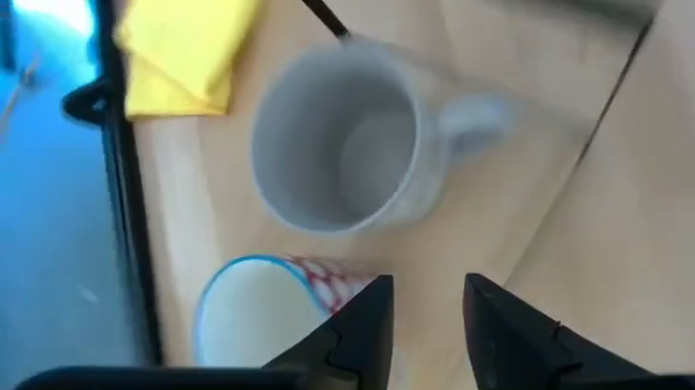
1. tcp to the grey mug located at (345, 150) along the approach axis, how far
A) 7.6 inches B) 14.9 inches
A) 7.6 inches
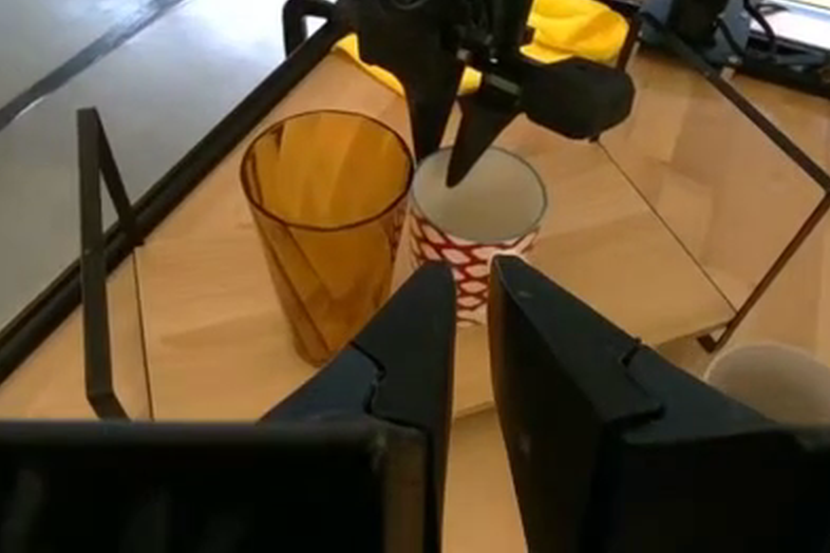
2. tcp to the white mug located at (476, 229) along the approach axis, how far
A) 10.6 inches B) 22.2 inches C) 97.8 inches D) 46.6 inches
A) 10.6 inches
